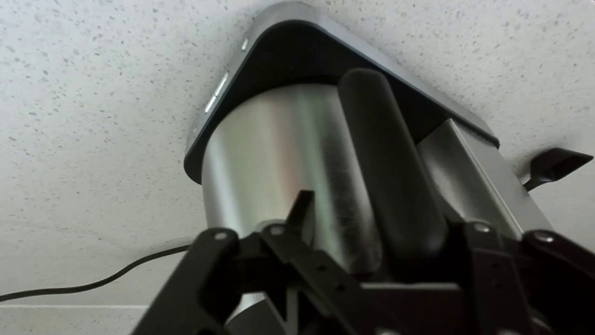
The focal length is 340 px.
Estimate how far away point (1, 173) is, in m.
0.310
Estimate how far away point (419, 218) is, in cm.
13.3
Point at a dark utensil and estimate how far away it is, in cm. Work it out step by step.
Pixel: (553, 164)
Edges: (550, 149), (561, 178)
Size in the image = √((561 − 550)² + (178 − 149)²) = 31 px
Actual size ≈ 3.7 cm
Distance from the camera = focal length × actual size / size in the image = 340 × 3.7 / 31 = 40.6 cm
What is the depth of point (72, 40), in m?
0.230
